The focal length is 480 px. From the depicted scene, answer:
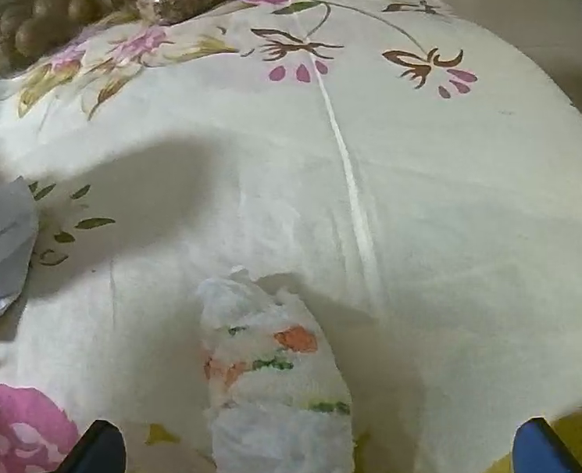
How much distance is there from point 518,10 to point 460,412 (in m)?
0.79

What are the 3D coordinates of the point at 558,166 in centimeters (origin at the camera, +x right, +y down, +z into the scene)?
(10.5, -3.1, 16.9)

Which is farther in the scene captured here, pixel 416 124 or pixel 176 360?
pixel 416 124

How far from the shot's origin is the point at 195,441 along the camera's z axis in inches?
5.25

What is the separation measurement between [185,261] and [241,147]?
0.06 meters

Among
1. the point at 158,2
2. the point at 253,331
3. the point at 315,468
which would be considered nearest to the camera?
the point at 315,468

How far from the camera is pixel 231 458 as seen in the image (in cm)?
10.6

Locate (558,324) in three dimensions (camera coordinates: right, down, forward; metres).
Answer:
(0.084, 0.026, 0.133)

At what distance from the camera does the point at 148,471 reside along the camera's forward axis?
13.0 cm

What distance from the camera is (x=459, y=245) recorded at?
0.16 metres

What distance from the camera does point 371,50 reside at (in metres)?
0.22

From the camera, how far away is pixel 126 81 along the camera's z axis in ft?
0.79

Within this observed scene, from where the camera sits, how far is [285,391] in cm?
11.0

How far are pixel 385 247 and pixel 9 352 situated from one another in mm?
148

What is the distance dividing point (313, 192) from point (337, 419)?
92 mm

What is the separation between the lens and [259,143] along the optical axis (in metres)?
0.20

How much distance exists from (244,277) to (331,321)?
0.109 ft

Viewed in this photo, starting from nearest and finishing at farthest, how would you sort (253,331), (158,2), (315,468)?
(315,468), (253,331), (158,2)

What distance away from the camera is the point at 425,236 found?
16.0 centimetres

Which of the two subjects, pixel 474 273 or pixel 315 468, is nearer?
pixel 315 468

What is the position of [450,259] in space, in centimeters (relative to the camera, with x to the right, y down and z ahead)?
(5.2, 0.7, 15.3)

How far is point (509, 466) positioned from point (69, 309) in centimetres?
15.9
